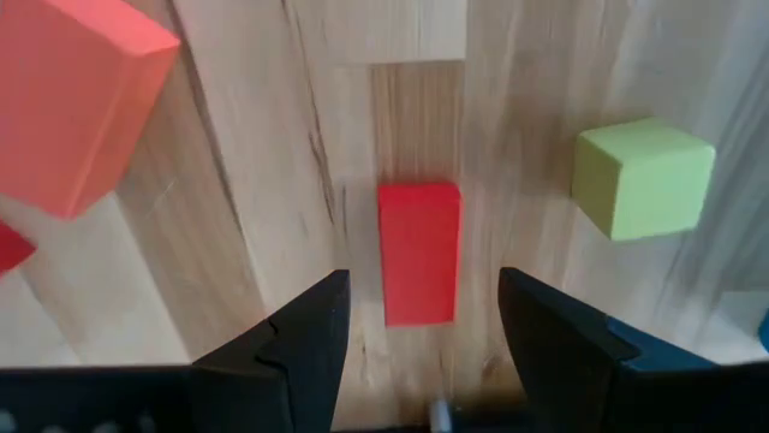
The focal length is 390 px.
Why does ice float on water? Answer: Ice floats because it is less dense than liquid water.
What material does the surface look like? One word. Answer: Wood
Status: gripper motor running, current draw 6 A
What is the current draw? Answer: It's 6 A
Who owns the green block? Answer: The photo doesn't show who owns the green block.
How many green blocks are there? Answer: Just one
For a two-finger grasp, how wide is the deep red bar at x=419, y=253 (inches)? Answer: 1.2
